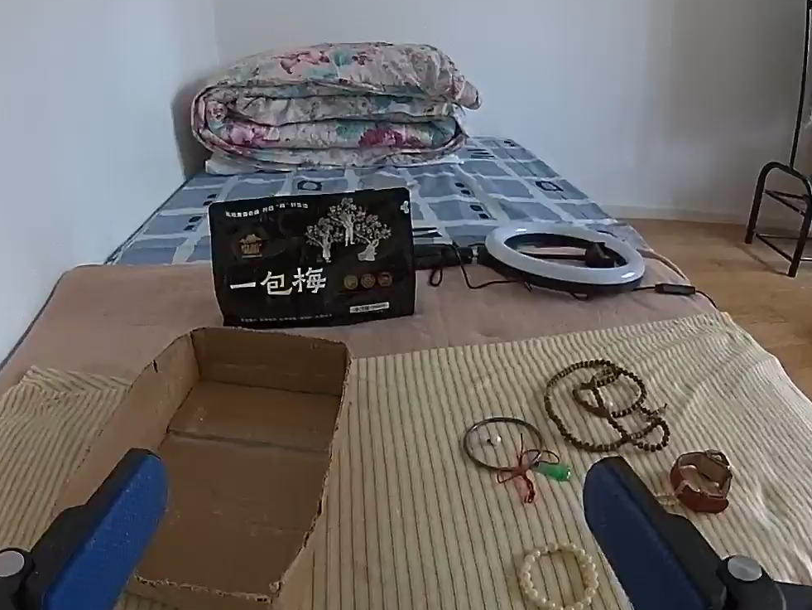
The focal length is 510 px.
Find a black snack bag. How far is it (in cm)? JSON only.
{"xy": [296, 259], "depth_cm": 58.5}
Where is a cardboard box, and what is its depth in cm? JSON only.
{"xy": [237, 412], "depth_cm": 45.5}
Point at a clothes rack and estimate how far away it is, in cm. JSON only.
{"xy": [803, 202], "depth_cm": 144.7}
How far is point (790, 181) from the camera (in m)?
1.608
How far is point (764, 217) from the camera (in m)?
1.805
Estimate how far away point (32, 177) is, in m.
0.600
